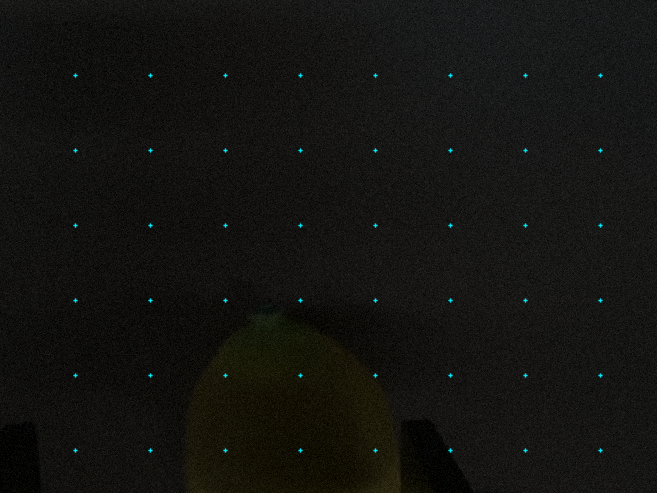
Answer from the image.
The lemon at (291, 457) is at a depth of 146 millimetres.
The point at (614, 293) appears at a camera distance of 192 millimetres.
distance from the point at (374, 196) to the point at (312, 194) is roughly 18 millimetres
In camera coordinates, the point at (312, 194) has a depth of 177 millimetres.
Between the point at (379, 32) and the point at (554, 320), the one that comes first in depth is the point at (379, 32).
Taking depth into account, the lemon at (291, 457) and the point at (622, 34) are 136 millimetres apart.
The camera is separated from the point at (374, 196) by 178 millimetres.
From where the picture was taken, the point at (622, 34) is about 165 millimetres away.
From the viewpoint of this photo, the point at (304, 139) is 171 millimetres away.
